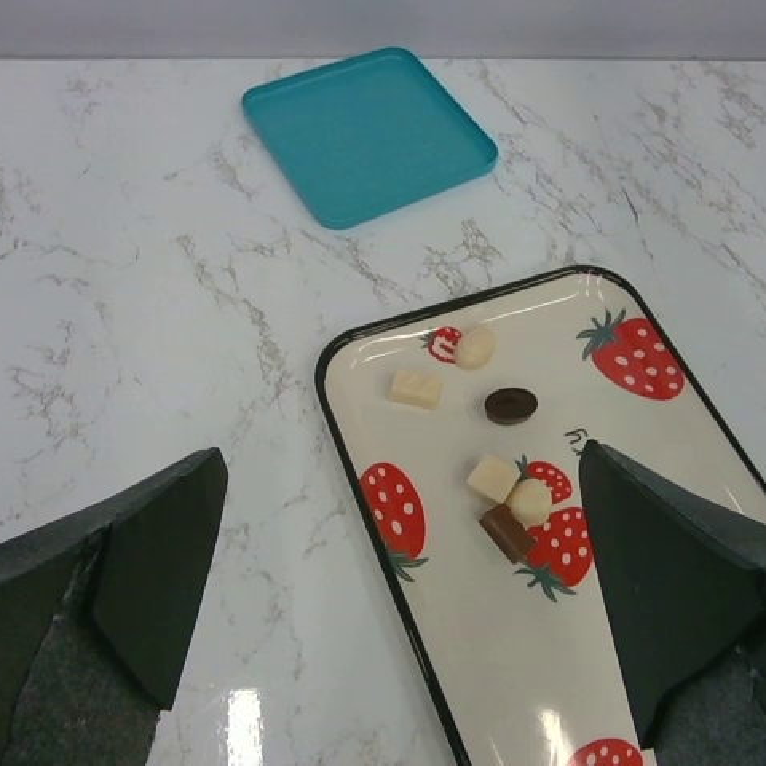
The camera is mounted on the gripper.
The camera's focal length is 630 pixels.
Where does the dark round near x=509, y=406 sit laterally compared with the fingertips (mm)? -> Estimate: 74 mm right.
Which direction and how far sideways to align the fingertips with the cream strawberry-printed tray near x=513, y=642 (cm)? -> It comes to 6.6 cm right.
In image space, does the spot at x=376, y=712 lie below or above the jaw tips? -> The spot at x=376, y=712 appears below the jaw tips in the shot.
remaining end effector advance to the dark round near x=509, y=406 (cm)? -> 18.5 cm along the approach axis.
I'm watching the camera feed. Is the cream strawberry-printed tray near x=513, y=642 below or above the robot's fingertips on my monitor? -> In the photo, the cream strawberry-printed tray near x=513, y=642 is below the robot's fingertips.
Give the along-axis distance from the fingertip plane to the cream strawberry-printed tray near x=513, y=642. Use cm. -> 4.0 cm more.
